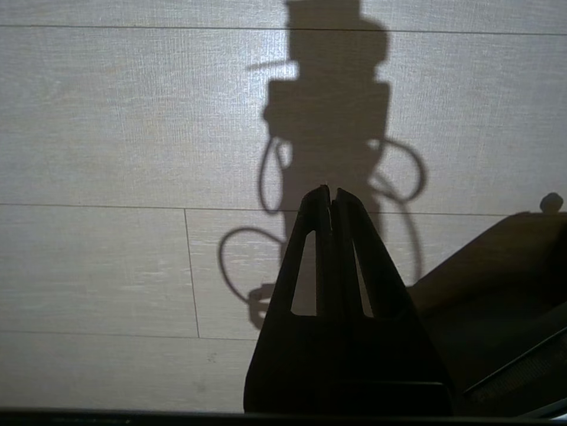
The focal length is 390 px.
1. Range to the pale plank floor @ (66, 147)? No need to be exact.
18 inches
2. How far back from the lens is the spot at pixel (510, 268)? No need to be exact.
19 inches
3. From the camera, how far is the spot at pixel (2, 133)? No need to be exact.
18 inches
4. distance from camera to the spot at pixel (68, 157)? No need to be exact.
18 inches
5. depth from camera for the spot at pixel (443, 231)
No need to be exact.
18 inches
